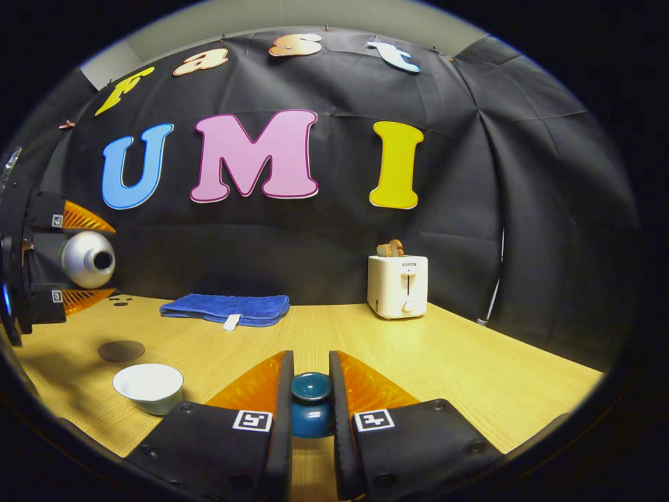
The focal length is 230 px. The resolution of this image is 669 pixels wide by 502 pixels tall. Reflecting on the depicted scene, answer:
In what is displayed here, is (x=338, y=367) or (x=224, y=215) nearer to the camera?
(x=338, y=367)

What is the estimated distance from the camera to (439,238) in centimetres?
64.9

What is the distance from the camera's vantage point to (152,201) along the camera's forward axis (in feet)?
1.747

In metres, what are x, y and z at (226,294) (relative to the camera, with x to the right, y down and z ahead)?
(-0.351, 0.163, 0.661)

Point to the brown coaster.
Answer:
(122, 351)

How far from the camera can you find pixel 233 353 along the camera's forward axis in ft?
1.079

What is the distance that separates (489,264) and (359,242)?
0.427 m

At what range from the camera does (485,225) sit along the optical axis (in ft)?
1.883

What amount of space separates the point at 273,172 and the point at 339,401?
2.094ft

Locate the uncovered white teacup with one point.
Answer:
[148,388]

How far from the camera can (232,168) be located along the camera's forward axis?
568 mm

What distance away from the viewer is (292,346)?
38.6cm

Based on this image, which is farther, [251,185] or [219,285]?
[219,285]

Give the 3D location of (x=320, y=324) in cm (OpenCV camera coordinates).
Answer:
(-3.0, 20.4, 52.0)

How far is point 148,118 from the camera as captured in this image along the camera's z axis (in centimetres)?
44.3

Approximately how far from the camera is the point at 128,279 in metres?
0.571

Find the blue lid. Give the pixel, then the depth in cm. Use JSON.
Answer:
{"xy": [310, 404], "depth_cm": 8.5}

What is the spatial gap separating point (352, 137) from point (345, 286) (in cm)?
53.3

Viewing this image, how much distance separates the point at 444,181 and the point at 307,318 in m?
0.624
